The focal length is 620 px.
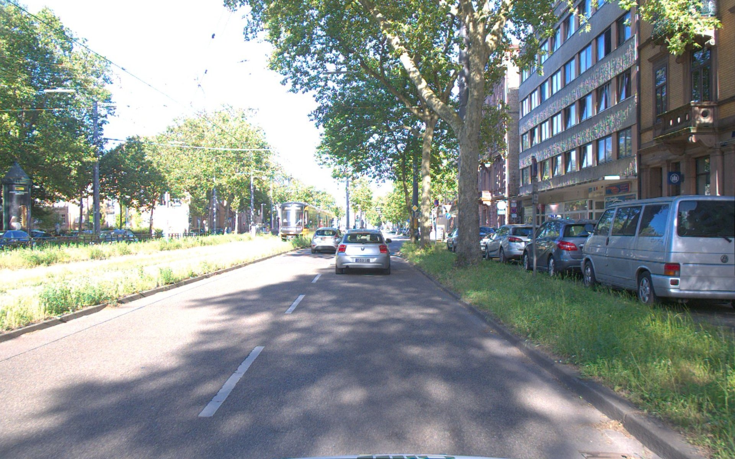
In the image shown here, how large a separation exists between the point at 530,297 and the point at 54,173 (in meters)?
42.2

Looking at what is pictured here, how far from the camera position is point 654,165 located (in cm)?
2862

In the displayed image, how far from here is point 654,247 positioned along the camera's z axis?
10255mm

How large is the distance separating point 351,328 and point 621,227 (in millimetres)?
5730

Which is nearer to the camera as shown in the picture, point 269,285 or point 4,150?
point 269,285

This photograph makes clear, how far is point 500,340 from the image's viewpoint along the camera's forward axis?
28.6 feet

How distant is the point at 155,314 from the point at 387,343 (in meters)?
4.74

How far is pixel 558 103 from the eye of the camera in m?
42.2

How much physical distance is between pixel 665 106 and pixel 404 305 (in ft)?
69.5

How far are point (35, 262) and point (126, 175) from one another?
119ft

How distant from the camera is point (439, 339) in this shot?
344 inches

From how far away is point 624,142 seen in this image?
3130cm

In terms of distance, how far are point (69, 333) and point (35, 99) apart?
106 feet

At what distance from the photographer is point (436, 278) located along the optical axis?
17631 mm

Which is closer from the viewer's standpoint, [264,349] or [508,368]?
[508,368]

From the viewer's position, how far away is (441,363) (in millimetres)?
7109

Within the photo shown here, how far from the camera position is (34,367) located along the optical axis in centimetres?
666

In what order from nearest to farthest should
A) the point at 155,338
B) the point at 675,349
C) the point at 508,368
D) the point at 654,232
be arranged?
the point at 675,349 → the point at 508,368 → the point at 155,338 → the point at 654,232

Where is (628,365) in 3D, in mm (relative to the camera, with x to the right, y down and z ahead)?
(2461, 1285, 5981)

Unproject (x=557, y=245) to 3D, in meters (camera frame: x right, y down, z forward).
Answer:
(4.70, 0.49, 15.75)

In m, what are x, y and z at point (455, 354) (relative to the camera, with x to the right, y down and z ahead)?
(1.02, 1.52, 7.68)

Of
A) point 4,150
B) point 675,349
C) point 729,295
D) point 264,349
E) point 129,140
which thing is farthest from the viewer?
point 129,140
